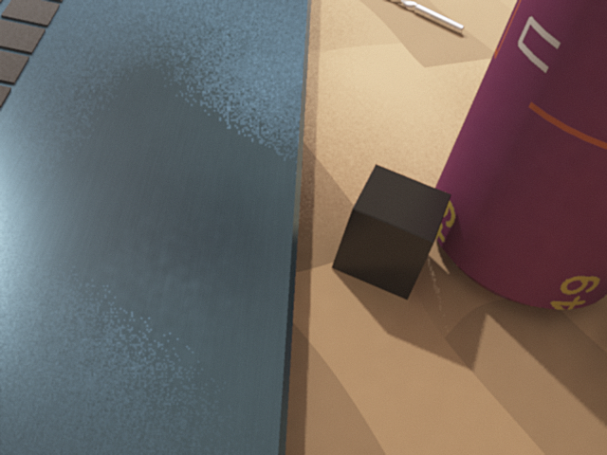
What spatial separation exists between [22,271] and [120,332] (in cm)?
3.0

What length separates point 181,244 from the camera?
0.21 meters

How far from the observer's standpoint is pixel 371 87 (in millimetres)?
318

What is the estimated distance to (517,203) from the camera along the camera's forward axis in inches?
8.52

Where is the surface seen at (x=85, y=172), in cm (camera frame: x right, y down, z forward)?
(-6.2, -1.6, 22.4)

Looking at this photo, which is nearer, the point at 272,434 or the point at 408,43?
the point at 272,434

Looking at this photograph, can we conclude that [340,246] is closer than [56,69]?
Yes

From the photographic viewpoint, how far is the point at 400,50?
34.7 cm

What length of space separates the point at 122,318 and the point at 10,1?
15.0 centimetres

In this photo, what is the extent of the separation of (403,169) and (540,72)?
0.09 metres

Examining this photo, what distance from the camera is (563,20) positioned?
0.19 meters

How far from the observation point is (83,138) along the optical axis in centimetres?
23.5

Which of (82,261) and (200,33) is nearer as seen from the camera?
(82,261)

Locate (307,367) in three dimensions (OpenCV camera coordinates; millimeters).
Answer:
(1, 37, 206)

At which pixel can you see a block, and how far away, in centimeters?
[391,231], 21.9 centimeters

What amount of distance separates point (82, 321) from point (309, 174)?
0.346 ft

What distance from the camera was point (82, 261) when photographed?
0.654 feet

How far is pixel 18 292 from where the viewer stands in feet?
0.62
